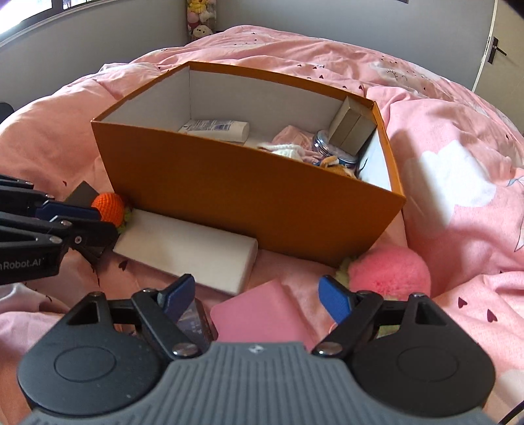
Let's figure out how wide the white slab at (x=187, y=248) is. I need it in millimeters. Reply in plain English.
In reality, the white slab at (x=187, y=248) is 57 mm wide.

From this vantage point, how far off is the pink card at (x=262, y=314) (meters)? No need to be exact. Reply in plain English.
Along the camera's viewing axis, the pink card at (x=262, y=314) is 0.20 m out.

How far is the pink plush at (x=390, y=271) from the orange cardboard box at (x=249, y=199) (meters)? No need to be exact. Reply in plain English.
The 3D distance between the pink plush at (x=390, y=271) and the orange cardboard box at (x=249, y=199) comes to 0.13 m.

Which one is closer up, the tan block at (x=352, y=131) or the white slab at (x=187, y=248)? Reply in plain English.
Weighing the tan block at (x=352, y=131) against the white slab at (x=187, y=248) for camera distance, the nearer is the white slab.

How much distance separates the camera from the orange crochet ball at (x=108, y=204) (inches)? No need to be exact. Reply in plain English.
Relative to the camera, the orange crochet ball at (x=108, y=204) sits at a depth of 9 in.

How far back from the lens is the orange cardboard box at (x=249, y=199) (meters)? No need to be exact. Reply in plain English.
From the lens, the orange cardboard box at (x=249, y=199) is about 0.21 m away.

